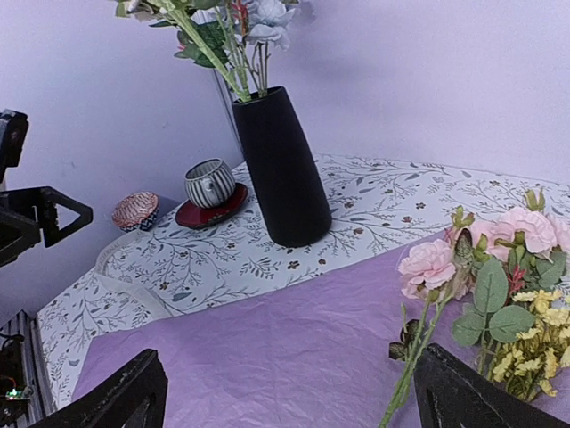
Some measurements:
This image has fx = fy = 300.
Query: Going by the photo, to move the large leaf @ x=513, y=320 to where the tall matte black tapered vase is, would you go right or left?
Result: left
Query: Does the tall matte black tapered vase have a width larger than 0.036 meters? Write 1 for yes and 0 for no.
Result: 1
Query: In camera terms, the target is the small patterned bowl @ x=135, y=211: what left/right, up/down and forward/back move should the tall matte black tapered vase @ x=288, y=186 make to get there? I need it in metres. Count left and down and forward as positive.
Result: +0.340, +0.031, +0.242
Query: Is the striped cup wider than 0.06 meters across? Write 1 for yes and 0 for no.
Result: 1
